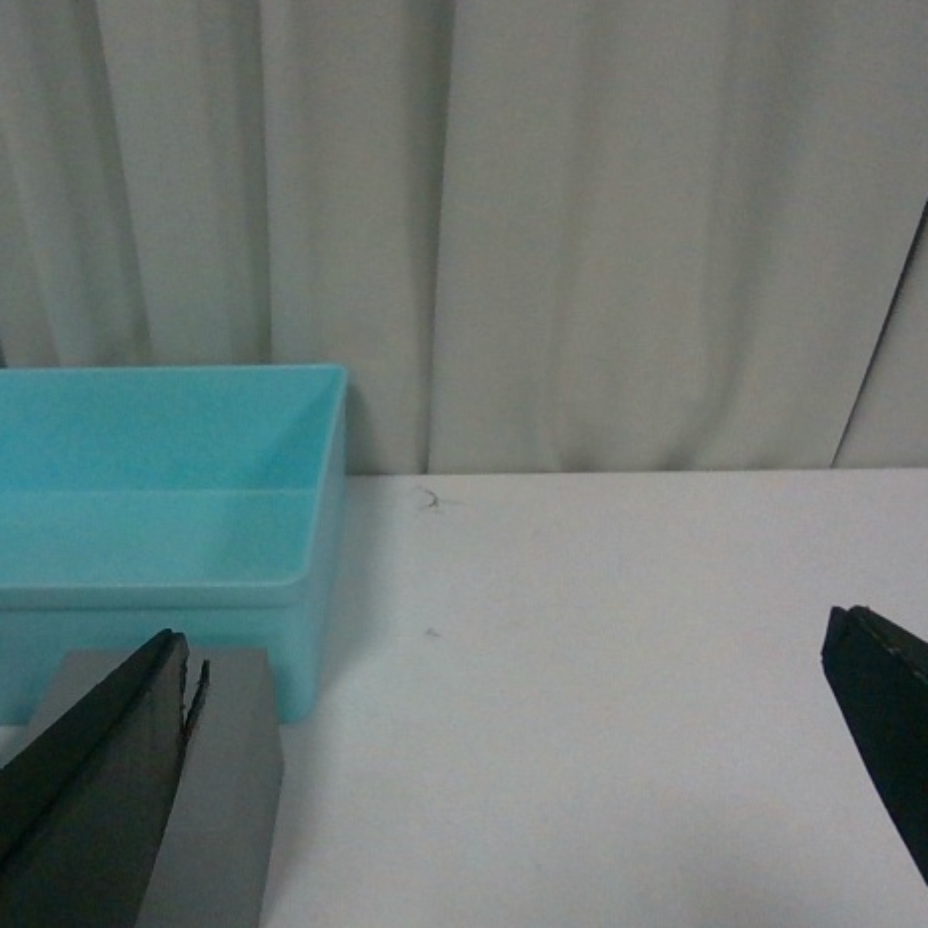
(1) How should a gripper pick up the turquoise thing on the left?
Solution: Pinch one wall at the rim.
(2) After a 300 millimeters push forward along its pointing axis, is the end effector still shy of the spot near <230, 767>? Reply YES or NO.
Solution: NO
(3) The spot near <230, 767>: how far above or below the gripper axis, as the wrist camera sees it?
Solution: 178 millimeters down
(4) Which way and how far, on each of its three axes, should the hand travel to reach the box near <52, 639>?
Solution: 180 millimeters left, then 194 millimeters down, then 206 millimeters forward
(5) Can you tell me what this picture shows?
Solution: A gripper's two dark fingers reach over a white table with an empty turquoise bin and a grey block on the left, in front of a pale curtain.
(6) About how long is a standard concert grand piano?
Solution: A concert grand piano is about 2.7 metres long.
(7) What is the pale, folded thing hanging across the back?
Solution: It is a plain, light grey curtain.
